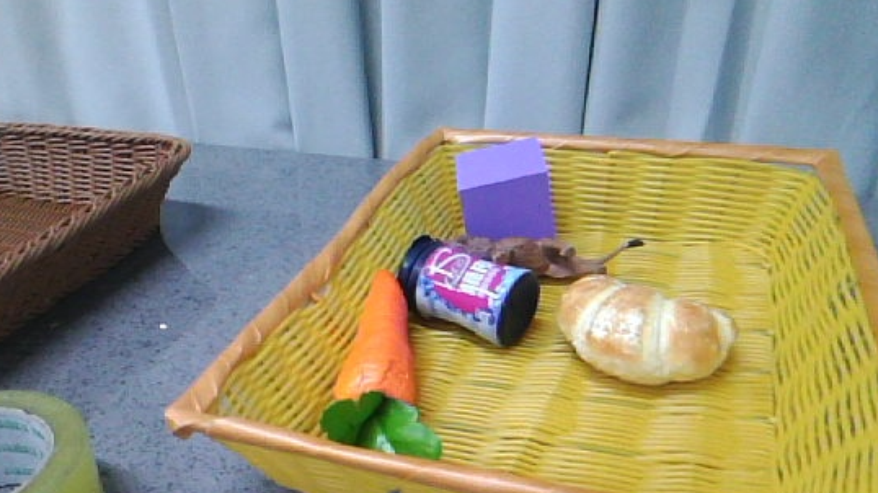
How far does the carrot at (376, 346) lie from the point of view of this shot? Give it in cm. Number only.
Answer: 41.6
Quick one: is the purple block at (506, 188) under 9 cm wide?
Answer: Yes.
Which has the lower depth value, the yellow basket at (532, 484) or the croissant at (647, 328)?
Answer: yellow basket
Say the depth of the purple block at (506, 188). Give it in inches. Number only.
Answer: 20.9
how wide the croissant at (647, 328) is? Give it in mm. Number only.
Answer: 52
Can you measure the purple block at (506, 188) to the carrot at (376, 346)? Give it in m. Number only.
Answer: 0.181
